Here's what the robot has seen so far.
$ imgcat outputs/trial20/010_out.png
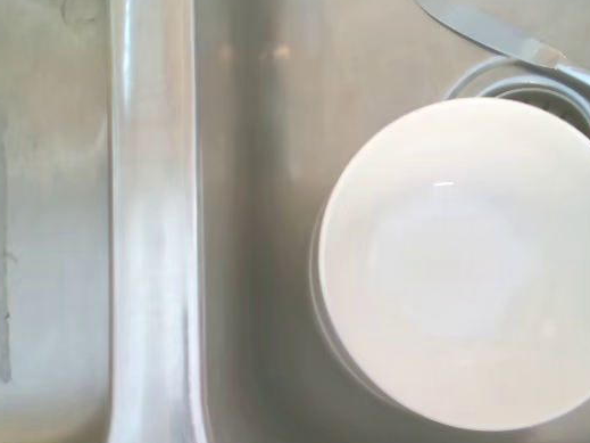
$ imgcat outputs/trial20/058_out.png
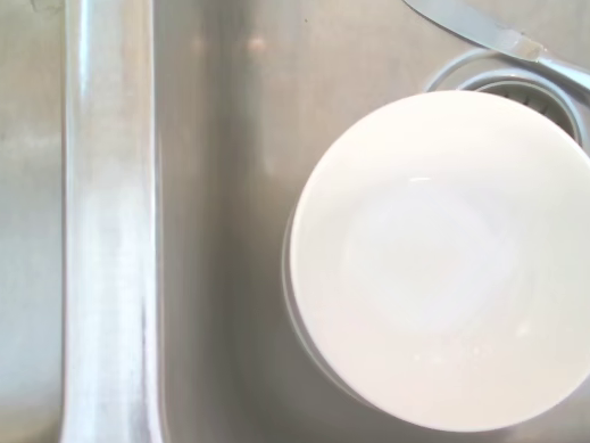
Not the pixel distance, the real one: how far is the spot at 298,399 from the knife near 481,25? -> Around 25.8cm, point to point.
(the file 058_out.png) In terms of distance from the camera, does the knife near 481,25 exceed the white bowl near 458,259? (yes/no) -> Yes.
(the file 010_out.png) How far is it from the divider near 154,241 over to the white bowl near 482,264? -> That's roughly 20.1cm.
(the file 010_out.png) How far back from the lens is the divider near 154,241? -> Maybe 23.0cm.
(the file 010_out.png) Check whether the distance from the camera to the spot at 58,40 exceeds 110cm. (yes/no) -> No.
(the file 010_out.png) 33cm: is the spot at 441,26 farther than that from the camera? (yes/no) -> Yes.
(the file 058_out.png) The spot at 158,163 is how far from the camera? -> Maybe 22.6cm.
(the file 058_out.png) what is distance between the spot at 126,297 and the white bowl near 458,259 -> About 18.7cm.
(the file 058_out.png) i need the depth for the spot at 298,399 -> Estimated at 41.3cm.
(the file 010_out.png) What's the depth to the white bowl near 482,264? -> Around 36.5cm.
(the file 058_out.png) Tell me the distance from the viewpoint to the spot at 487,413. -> Around 31.6cm.
